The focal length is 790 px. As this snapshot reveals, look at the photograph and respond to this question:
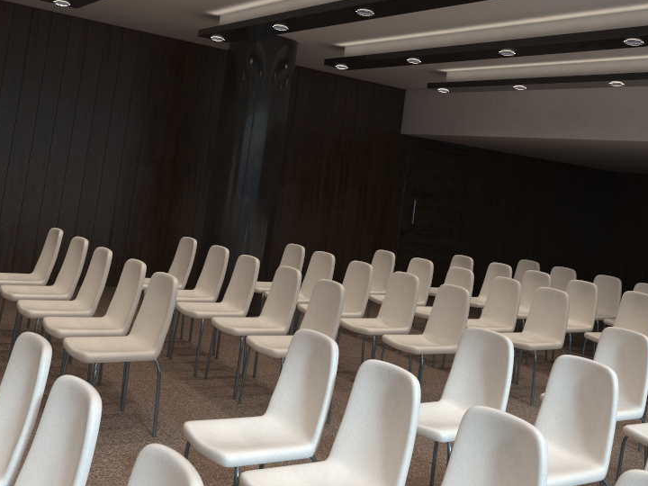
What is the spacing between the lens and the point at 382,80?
37.2 ft

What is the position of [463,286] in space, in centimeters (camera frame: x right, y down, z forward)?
(139, 42, 795)

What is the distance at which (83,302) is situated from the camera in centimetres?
601

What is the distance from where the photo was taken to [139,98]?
974 centimetres

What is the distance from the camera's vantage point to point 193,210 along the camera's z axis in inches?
408

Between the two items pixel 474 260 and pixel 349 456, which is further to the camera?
pixel 474 260

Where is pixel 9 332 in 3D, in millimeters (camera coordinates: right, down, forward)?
(-2640, 728, 6953)

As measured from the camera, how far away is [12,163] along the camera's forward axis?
9.06m

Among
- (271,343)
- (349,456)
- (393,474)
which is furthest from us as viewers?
(271,343)

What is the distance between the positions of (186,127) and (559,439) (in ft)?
23.9

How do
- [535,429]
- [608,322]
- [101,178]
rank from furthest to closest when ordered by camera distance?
[101,178] > [608,322] > [535,429]

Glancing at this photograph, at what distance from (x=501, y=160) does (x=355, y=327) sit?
7.68 metres

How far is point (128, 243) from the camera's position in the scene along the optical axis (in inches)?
392

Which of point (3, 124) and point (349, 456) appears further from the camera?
point (3, 124)

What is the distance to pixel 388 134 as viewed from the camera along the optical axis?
12.0 m

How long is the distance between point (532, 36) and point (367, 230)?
5787 mm

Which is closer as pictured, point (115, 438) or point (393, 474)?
point (393, 474)

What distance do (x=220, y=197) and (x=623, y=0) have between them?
491 centimetres

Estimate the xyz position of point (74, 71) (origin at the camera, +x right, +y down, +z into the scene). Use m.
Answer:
(-2.96, -2.02, 9.26)

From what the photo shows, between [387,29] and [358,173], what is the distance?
4310mm

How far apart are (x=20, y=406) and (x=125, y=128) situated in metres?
7.10

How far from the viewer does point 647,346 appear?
16.0 feet

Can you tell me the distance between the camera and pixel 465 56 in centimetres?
725
